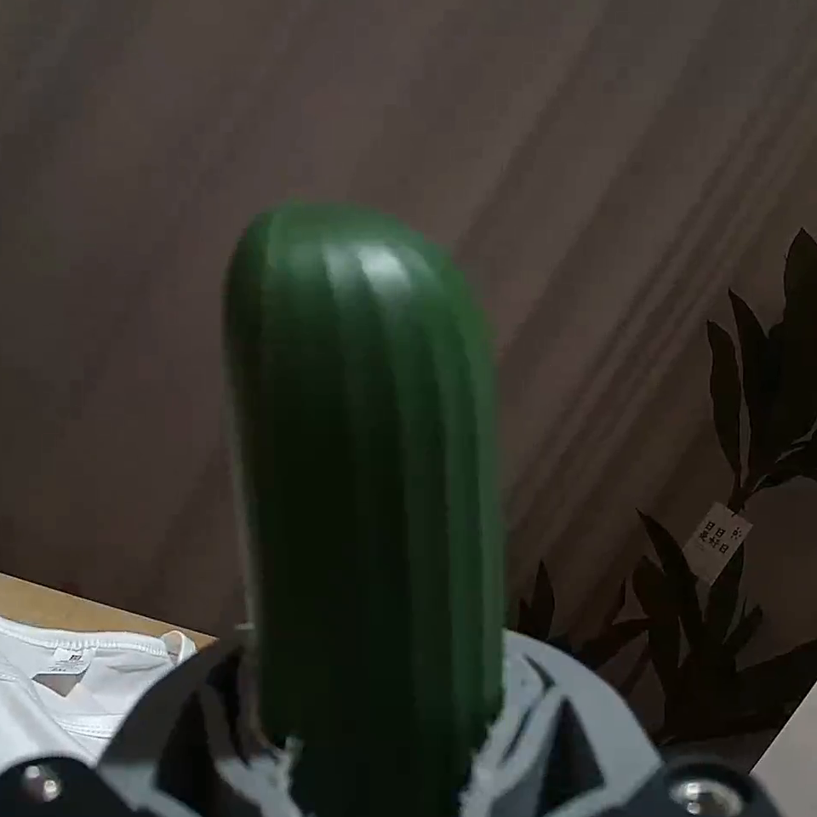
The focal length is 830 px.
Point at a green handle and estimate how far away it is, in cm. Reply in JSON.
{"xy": [361, 355], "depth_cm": 8.3}
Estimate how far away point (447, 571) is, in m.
0.087
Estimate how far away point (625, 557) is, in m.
1.676
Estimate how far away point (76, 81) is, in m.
0.959
